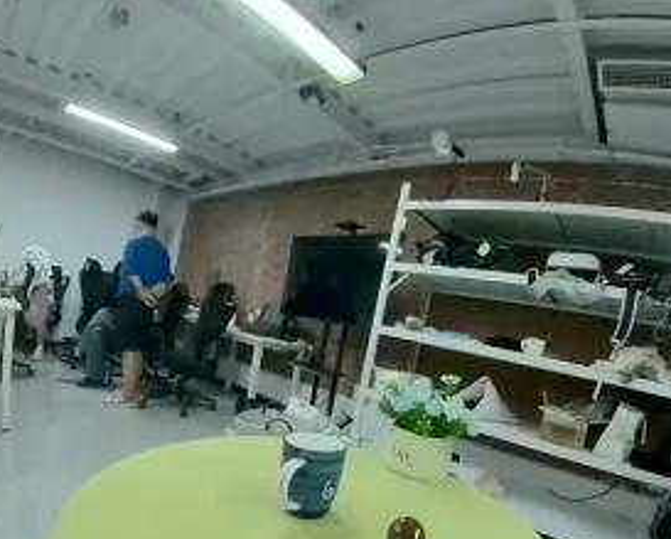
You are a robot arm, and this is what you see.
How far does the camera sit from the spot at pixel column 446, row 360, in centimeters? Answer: 287.1
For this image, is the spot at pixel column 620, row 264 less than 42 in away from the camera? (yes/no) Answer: no
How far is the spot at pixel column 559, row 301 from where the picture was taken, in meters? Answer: 2.359
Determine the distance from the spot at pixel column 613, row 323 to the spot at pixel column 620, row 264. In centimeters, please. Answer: 43.4
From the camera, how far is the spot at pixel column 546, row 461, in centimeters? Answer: 207.5
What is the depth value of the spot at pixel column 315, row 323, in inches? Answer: 149.6
